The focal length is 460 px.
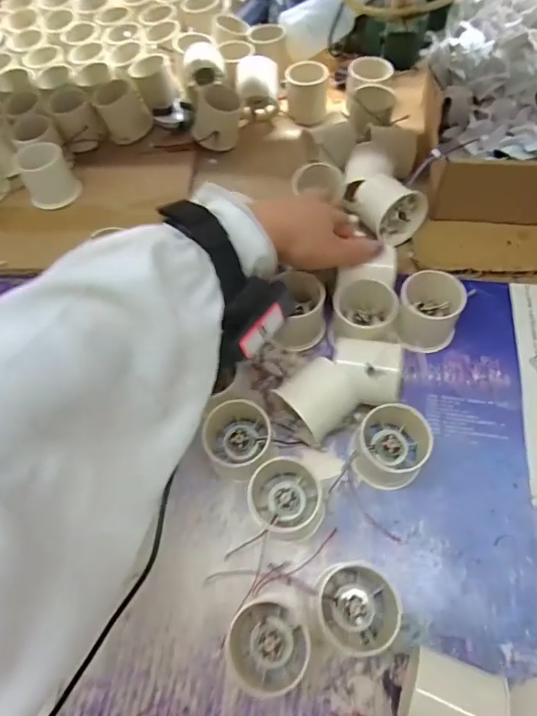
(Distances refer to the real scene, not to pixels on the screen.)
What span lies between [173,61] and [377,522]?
0.60 meters

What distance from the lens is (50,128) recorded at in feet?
1.77

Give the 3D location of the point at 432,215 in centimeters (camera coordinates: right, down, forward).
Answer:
(16.7, -14.5, 46.5)

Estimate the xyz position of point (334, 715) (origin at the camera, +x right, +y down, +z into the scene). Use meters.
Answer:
(0.043, 0.230, 0.294)

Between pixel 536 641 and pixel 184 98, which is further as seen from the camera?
pixel 184 98

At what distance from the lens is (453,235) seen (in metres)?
0.46

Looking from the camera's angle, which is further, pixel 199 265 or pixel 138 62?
pixel 138 62

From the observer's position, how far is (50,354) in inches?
8.49

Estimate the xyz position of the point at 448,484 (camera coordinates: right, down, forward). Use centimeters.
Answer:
(14.2, 10.0, 35.9)

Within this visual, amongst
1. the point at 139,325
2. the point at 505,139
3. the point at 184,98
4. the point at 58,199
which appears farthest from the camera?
the point at 184,98

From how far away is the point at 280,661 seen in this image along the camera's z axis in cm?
29.3

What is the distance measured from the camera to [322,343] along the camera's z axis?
41.8cm

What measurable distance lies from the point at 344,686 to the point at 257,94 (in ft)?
1.96

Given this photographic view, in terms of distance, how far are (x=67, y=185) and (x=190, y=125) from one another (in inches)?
6.44

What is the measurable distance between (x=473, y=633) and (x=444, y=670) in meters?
0.06

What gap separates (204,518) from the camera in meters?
0.36

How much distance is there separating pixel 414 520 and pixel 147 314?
0.25 meters

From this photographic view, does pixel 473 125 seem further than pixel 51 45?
No

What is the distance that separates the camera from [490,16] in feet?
2.03

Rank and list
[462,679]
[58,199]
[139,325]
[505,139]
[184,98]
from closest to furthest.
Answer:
[139,325] < [462,679] < [505,139] < [58,199] < [184,98]

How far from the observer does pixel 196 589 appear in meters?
0.33

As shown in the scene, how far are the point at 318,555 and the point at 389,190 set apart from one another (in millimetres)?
336

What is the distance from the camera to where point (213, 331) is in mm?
270
